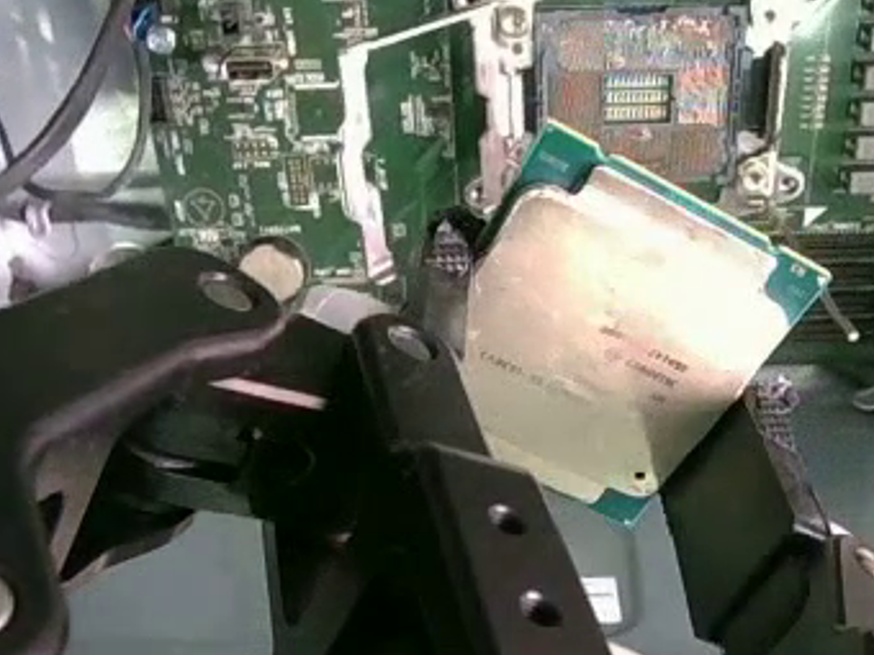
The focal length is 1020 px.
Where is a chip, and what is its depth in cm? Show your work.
Position in the image: (641, 335)
Endpoints: (473, 257), (731, 402)
Span in the image = √((731 − 473)² + (402 − 257)²) = 296 px
Physical span ≈ 4.4 cm
Distance from the camera = focal length × physical span / span in the image = 1020 × 4.4 / 296 = 15.2 cm
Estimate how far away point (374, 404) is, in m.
0.104
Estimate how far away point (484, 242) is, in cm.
14.4
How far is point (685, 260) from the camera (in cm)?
14.4
